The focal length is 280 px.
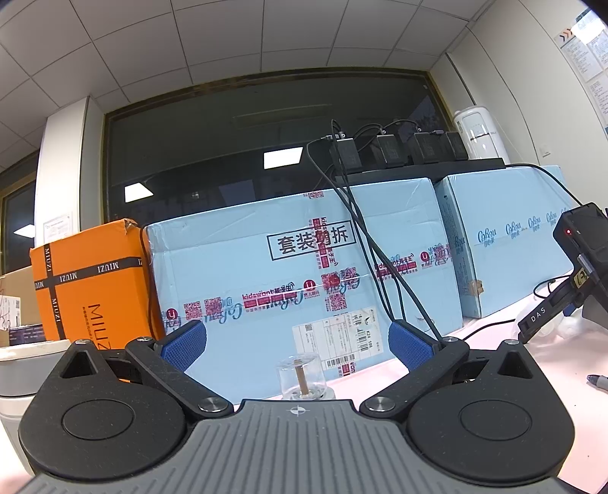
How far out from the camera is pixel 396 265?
43.8cm

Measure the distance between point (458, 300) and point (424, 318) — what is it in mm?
89

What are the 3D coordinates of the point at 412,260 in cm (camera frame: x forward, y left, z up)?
(44.5, -19.5, -1.0)

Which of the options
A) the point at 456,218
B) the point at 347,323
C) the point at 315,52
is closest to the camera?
the point at 347,323

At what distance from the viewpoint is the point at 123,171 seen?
218.5 cm

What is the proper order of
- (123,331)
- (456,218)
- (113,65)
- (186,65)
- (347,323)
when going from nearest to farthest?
(123,331) < (347,323) < (456,218) < (113,65) < (186,65)

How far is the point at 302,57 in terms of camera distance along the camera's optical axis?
2107 mm

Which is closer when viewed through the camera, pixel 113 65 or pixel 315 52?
pixel 113 65

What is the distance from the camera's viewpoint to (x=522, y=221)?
0.485m

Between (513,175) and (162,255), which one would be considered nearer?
(162,255)

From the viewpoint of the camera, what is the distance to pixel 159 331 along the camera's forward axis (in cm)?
37.1

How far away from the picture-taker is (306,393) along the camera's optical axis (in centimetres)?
25.9

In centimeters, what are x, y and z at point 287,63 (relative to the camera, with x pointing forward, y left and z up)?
(215.6, 7.1, 172.5)

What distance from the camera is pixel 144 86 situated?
1894mm

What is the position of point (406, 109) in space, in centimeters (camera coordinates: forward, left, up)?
(267.8, -122.8, 159.8)

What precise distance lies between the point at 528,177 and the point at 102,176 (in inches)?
107.06

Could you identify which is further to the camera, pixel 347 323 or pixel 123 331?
pixel 347 323

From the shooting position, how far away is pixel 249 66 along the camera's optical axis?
2.089 m

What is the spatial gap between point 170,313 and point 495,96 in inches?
110.56

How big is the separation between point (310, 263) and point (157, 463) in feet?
1.273

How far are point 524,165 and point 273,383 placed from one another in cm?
74.2

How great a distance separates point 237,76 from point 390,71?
5.204 ft

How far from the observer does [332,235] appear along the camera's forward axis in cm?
43.2
